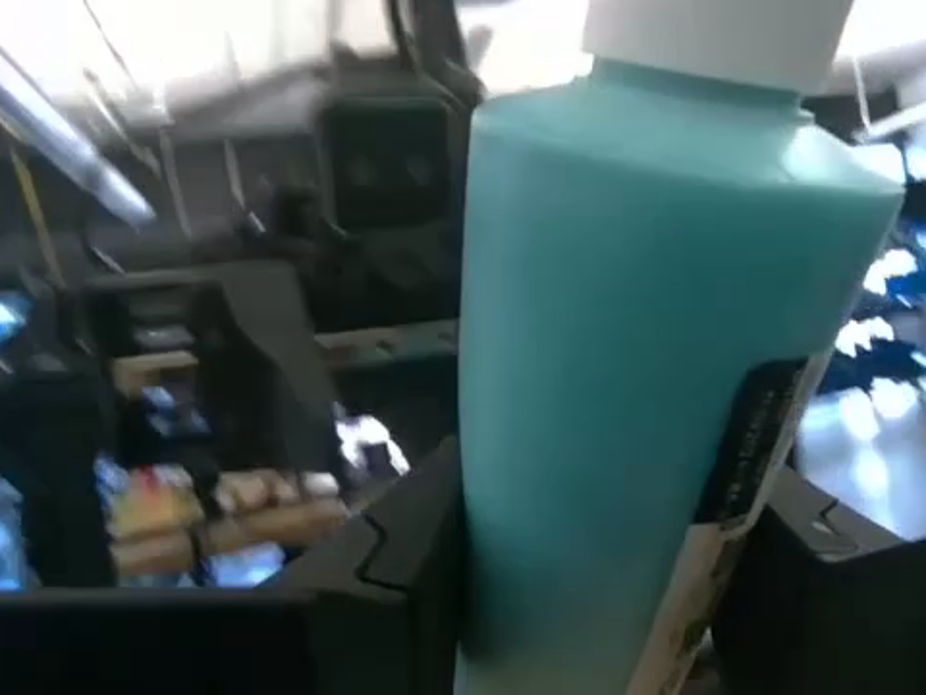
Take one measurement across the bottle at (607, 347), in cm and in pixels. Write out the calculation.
Real span ≈ 4.2 cm
Edge pixels: (462, 347), (830, 347)
Span in the image = 830 - 462 = 368 px
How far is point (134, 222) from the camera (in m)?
4.055
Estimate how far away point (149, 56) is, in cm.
332.0
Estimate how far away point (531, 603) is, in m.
0.082
